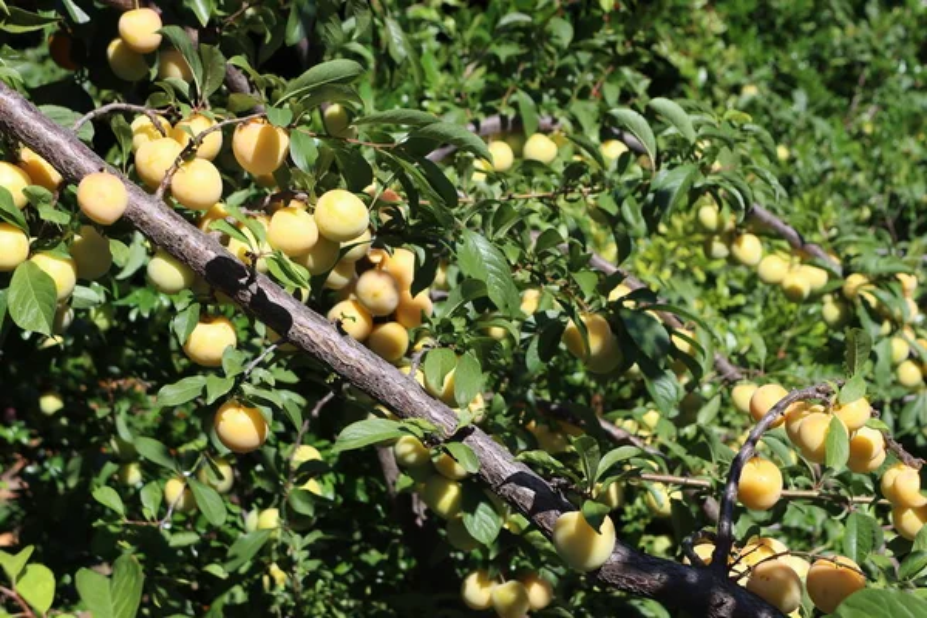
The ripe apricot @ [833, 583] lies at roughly 822 mm from the camera.
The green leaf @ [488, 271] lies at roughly 853 mm from the camera.
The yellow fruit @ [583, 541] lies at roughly 770 mm from the camera.
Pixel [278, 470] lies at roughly 1039 mm from the camera.
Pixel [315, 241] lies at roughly 821 mm from the camera.
